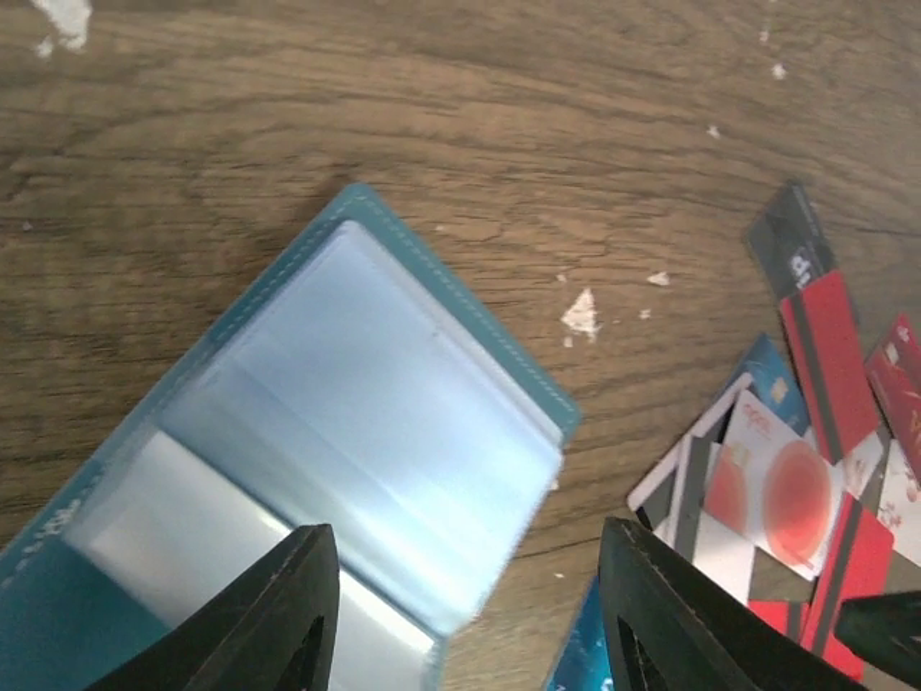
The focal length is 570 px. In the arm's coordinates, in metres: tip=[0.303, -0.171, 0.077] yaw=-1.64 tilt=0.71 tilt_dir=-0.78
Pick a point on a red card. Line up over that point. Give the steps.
Red card: at (816, 315)
Spot straight below the gripper: (367, 506)
Error right in the image ≈ 0.228 m
Error up in the image ≈ 0.064 m
Image right, in the arm's axes = (cos(yaw), sin(yaw)) = (cos(-1.64), sin(-1.64)) = (-0.069, -0.998)
Image up, in the arm's axes = (-sin(yaw), cos(yaw)) = (0.998, -0.069)
Move = error right · image right + error up · image up = 0.228 · (-0.069, -0.998) + 0.064 · (0.998, -0.069) = (0.048, -0.232) m
New position = tip + move = (0.303, -0.171) + (0.048, -0.232) = (0.351, -0.403) m
Length of the move = √(0.048² + (-0.232)²) = 0.237 m
Lined up before moving (within 0.02 m)? 0.237 ≥ 0.02, so no
